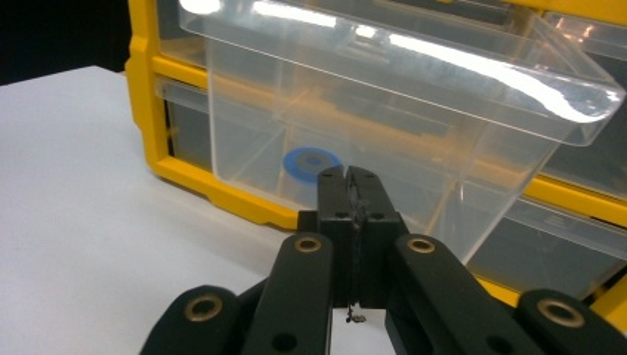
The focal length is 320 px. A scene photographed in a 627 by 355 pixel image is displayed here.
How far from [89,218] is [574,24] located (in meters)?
0.342

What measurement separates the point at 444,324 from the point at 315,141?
0.088 meters

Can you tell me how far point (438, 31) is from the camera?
176 mm

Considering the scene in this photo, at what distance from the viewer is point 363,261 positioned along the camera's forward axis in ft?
0.267

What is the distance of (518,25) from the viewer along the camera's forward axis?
16.2 cm

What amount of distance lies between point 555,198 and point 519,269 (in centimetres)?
6.7

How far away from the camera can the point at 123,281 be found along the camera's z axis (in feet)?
0.725

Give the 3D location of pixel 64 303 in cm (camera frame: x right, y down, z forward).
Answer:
(-15.8, 8.1, 20.2)

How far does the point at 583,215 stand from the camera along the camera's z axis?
190 millimetres

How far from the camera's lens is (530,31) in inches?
6.03

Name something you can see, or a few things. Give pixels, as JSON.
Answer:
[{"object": "blue ring", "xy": [312, 161]}]

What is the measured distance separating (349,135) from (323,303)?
0.074 metres

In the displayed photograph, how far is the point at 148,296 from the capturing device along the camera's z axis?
8.46 inches

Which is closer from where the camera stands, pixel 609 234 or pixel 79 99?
pixel 609 234

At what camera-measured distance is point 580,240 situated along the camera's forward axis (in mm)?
191

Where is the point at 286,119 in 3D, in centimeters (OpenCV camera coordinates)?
(-1.0, -2.2, 12.5)

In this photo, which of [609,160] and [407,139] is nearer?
[407,139]

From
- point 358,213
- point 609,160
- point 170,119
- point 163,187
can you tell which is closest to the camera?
point 358,213
